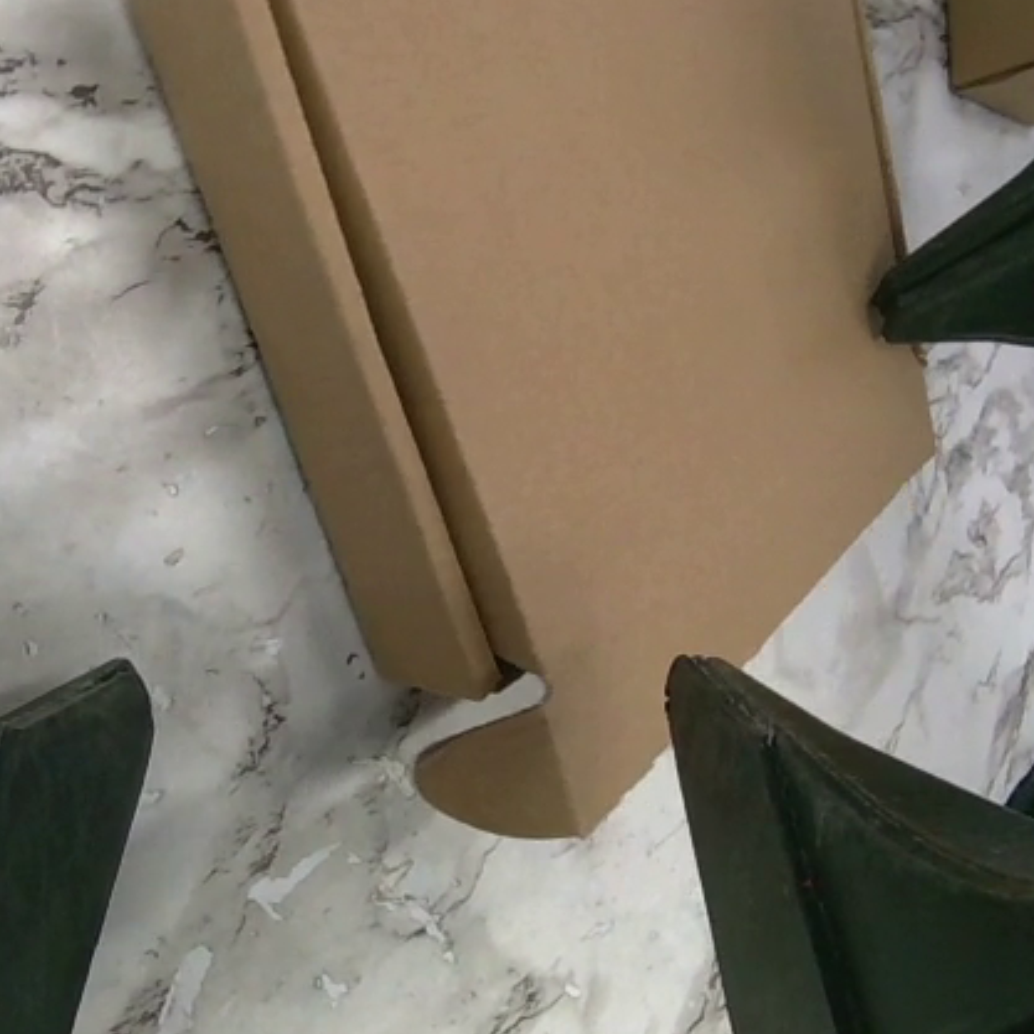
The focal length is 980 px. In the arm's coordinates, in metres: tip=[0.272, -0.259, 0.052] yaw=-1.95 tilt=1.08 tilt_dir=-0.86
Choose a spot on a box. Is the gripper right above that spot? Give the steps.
Box: at (554, 209)
Where the gripper would land: (270, 663)
Error right in the picture ≈ 0.036 m
Error up in the picture ≈ 0.082 m
Picture right, in the arm's axes = (cos(yaw), sin(yaw)) = (cos(-1.95), sin(-1.95)) = (-0.370, -0.929)
Picture up, in the arm's axes = (-sin(yaw), cos(yaw)) = (0.929, -0.370)
Move = error right * picture right + error up * picture up = 0.036 * (-0.370, -0.929) + 0.082 * (0.929, -0.370) = (0.063, -0.064) m
Target = tip + move = (0.272, -0.259) + (0.063, -0.064) = (0.335, -0.323) m
Length of the move = sqrt(0.063^2 + (-0.064)^2) = 0.090 m
Lined up (within 0.02 m)? 0.090 >= 0.02, so no
